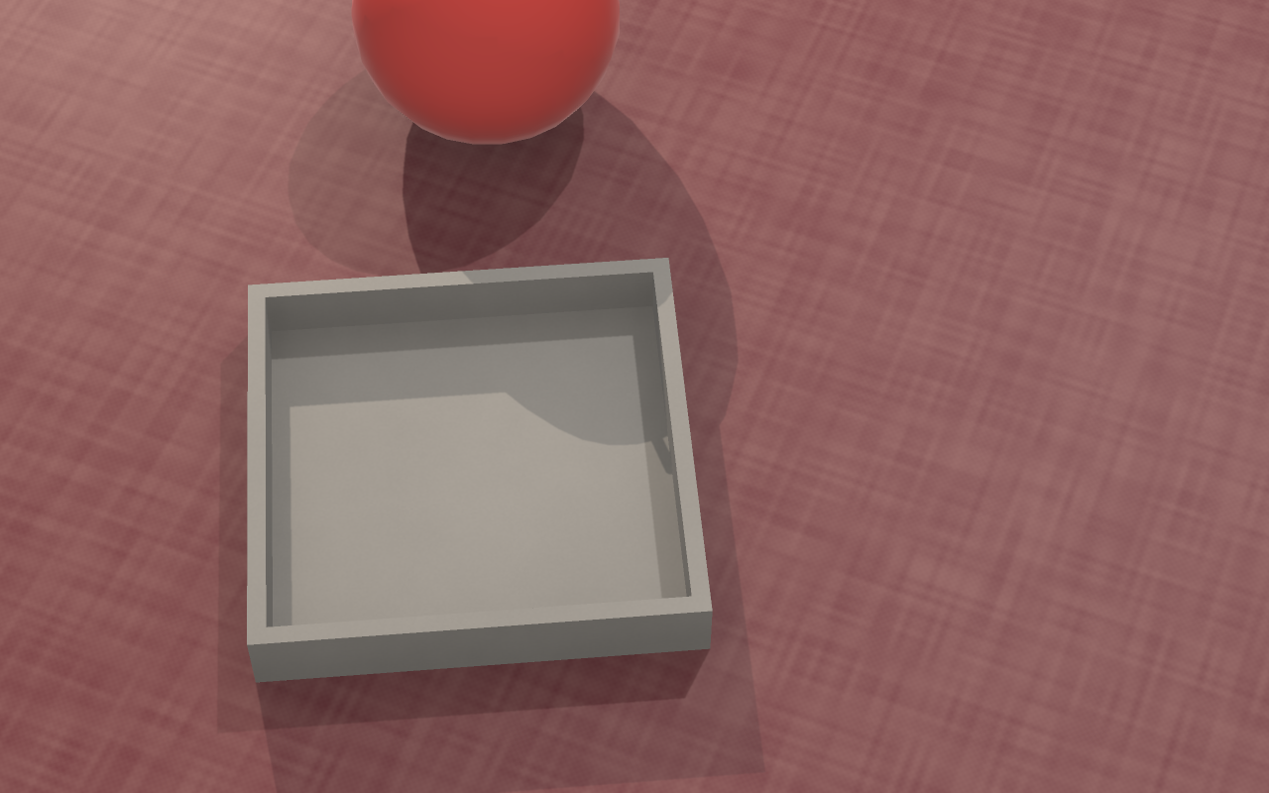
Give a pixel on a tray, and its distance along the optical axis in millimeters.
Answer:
[470, 472], 594 millimeters

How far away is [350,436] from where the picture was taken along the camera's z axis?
60.0cm

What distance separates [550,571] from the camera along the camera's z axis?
0.578 m

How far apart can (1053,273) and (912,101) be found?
2.61 inches

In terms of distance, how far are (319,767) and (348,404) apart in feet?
0.314

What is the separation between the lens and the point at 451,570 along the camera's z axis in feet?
1.896

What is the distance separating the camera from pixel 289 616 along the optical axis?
571 millimetres

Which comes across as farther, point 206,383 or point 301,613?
point 206,383

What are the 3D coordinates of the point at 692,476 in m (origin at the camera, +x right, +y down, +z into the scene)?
(0.013, 0.018, 0.577)

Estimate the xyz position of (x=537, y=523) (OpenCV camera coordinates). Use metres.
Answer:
(-0.022, 0.030, 0.586)

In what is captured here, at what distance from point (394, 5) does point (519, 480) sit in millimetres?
122

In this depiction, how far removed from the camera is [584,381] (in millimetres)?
610

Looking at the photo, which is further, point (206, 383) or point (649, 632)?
point (206, 383)

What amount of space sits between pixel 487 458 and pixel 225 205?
0.350ft

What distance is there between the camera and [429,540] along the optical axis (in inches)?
22.94

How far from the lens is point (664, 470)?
595 millimetres

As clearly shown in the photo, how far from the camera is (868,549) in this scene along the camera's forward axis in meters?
0.586
